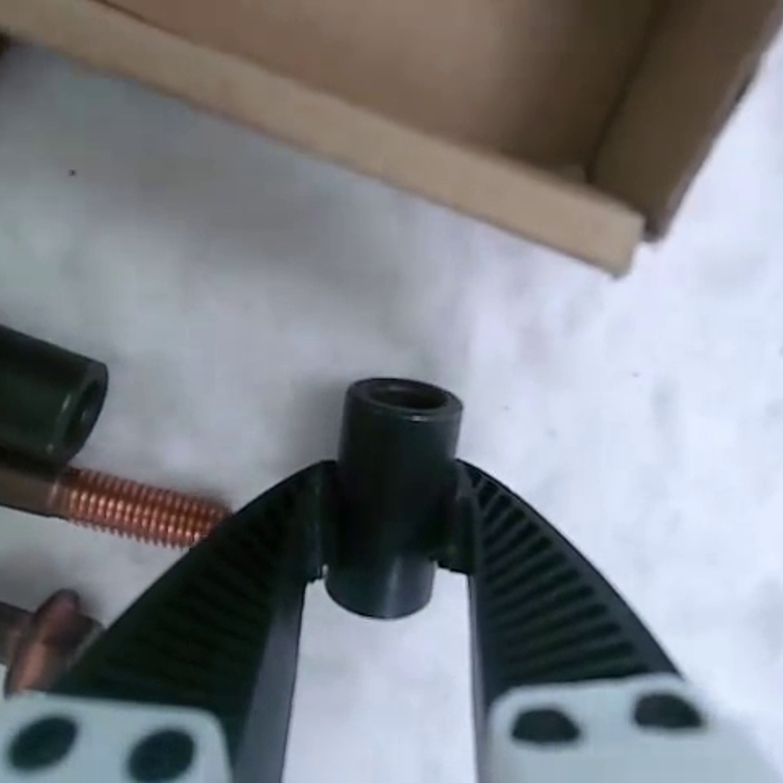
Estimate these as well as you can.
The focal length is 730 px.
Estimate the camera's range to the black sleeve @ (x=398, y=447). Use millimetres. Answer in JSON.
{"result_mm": 111}
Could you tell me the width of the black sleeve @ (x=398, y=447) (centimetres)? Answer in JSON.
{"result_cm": 1.9}
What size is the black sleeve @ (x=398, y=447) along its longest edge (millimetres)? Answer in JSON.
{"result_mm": 39}
